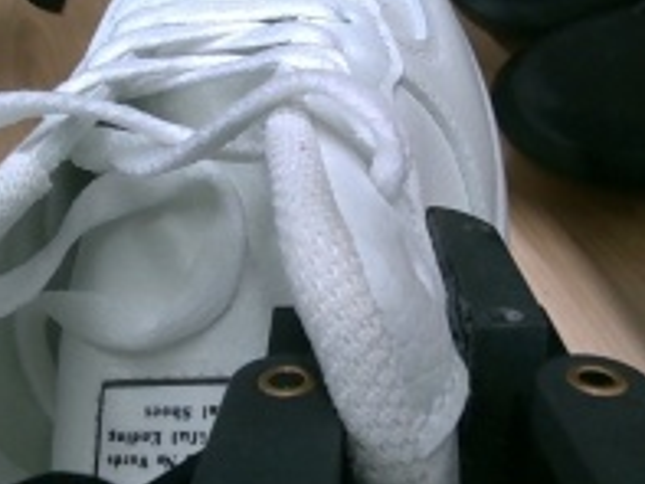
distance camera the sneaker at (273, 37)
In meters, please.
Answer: Approximately 0.128 meters
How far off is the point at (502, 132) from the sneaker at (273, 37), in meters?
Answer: Approximately 0.174 meters
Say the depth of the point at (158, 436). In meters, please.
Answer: Approximately 0.104 meters
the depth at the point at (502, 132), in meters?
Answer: Approximately 0.282 meters
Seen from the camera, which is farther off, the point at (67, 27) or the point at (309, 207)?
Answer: The point at (67, 27)
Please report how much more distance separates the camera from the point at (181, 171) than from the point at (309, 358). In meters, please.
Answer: Approximately 0.034 meters
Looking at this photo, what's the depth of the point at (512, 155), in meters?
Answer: Approximately 0.306 meters
